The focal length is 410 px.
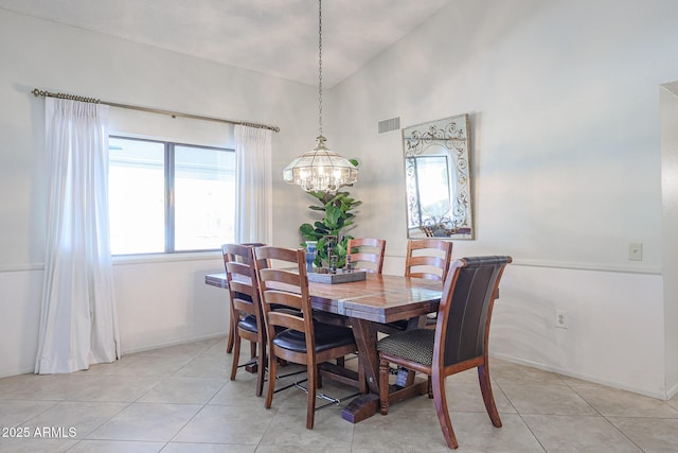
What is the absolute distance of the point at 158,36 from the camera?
12.9 feet

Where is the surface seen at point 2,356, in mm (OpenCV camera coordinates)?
(-2678, 1038, 3295)

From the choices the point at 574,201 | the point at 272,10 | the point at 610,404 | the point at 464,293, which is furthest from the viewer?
the point at 272,10

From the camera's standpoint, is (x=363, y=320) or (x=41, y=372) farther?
(x=41, y=372)

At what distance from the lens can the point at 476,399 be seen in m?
2.80

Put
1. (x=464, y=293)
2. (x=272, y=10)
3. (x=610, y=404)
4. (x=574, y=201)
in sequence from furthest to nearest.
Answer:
(x=272, y=10) > (x=574, y=201) > (x=610, y=404) > (x=464, y=293)

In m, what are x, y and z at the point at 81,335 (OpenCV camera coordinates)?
(-2.19, 0.93, 3.51)

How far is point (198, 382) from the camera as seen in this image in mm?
3162

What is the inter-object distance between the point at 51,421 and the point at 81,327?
1.14 m

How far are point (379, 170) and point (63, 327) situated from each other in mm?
3470

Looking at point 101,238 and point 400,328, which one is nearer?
point 400,328

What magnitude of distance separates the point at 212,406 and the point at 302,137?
342 centimetres

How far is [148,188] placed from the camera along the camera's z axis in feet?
13.7

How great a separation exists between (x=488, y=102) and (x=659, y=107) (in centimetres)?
130

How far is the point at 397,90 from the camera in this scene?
15.2 feet

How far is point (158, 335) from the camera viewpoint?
161 inches

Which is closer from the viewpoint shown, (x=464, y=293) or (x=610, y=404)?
(x=464, y=293)

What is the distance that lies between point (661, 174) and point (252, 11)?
3.52 m

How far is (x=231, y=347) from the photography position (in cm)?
391

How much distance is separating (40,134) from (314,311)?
2.76 metres

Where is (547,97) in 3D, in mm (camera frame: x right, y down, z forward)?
(1693, -1051, 3365)

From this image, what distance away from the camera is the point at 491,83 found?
374cm

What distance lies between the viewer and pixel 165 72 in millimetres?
4152
